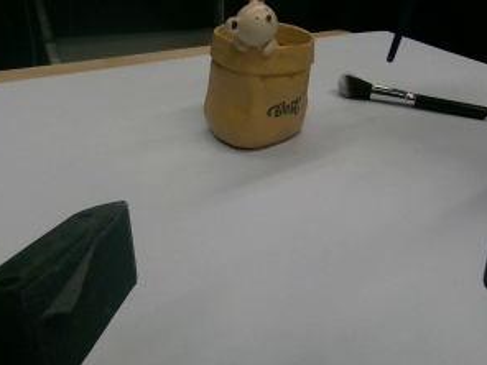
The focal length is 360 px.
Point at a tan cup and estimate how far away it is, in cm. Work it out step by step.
Pixel: (254, 110)
Edge pixels: (209, 79), (307, 91)
Size in the image = √((307 − 209)² + (91 − 79)²) = 99 px
True size ≈ 7.5 cm
Depth = focal length × true size / size in the image = 360 × 7.5 / 99 = 27.3 cm
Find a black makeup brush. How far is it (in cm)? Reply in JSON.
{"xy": [356, 89], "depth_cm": 36.8}
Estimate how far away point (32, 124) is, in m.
0.287
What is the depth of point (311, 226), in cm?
21.6
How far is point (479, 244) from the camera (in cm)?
21.6
